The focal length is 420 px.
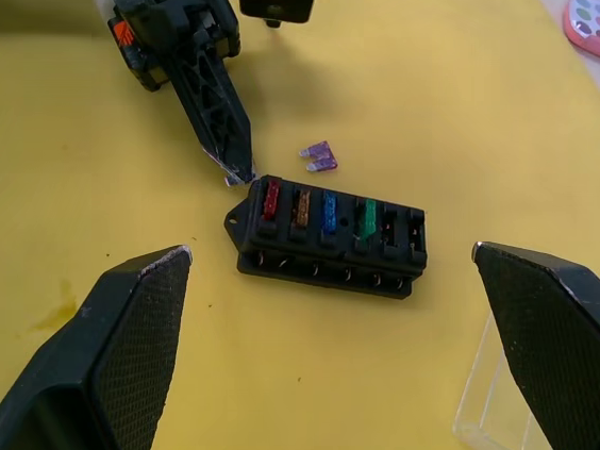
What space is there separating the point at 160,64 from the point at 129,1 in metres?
0.031

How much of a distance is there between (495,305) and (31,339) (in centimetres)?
17.9

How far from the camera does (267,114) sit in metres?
0.259

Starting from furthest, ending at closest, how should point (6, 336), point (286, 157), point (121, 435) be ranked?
point (286, 157) → point (6, 336) → point (121, 435)

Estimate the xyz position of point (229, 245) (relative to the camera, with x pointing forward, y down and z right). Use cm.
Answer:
(22.1, 1.0, -3.7)

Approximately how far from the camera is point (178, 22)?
19.6 centimetres

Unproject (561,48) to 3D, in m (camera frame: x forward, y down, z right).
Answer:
(0.383, -0.160, 0.237)

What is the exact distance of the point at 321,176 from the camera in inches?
9.88

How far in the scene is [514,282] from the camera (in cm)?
8.8

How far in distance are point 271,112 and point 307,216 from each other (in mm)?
90

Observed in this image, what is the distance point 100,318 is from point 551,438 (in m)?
0.079

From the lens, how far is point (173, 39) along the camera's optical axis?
0.201m

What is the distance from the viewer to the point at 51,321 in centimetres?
18.2

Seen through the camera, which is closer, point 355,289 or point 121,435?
point 121,435

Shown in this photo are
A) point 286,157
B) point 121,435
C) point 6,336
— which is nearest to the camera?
point 121,435

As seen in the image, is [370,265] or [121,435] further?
[370,265]

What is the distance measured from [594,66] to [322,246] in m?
0.403

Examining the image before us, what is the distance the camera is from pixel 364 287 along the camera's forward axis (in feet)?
0.703

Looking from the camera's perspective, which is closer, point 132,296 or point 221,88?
point 132,296

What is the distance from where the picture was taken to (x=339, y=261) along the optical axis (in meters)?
0.203

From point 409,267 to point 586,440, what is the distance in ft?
0.472

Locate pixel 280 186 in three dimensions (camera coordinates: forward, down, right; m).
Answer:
(0.201, -0.018, -0.009)

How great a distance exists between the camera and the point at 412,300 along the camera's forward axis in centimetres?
23.6
